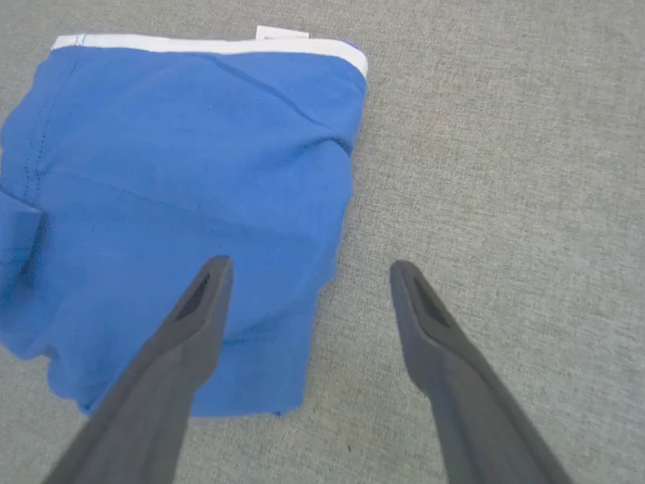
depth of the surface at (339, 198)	15.2 centimeters
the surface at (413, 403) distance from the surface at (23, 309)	16.1 centimeters
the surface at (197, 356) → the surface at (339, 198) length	8.8 centimeters
